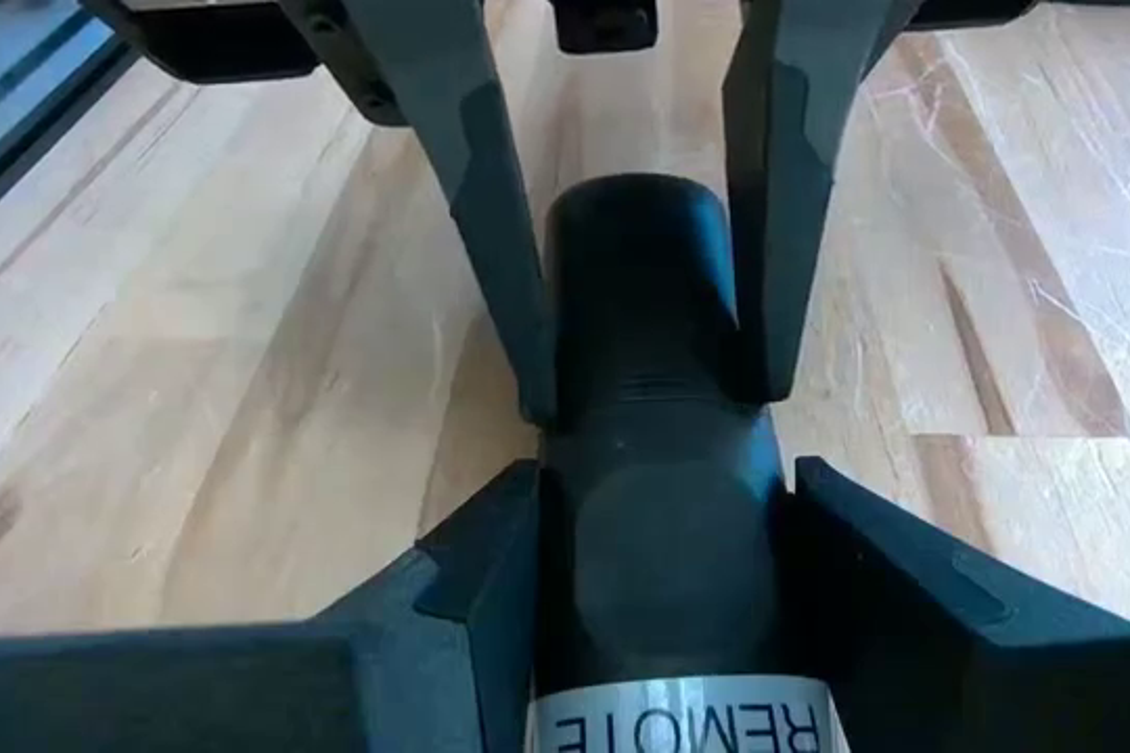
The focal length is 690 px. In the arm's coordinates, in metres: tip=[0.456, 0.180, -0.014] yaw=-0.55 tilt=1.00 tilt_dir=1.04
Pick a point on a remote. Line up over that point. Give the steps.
Remote: pixel (643, 314)
Spot straight below the gripper: (682, 492)
Error right in the picture: about -0.005 m
Error up in the picture: about 0.026 m
Picture right, in the arm's axes = (cos(yaw), sin(yaw)) = (cos(-0.55), sin(-0.55)) = (0.853, -0.523)
Picture up, in the arm's axes = (-sin(yaw), cos(yaw)) = (0.523, 0.853)
Move = error right * picture right + error up * picture up = -0.005 * (0.853, -0.523) + 0.026 * (0.523, 0.853) = (0.009, 0.025) m
Goal = tip + move = (0.456, 0.180) + (0.009, 0.025) = (0.465, 0.205) m
Distance to move = sqrt(0.009^2 + 0.025^2) = 0.027 m
Already lined up (within 0.02 m)? 0.027 >= 0.02, so no
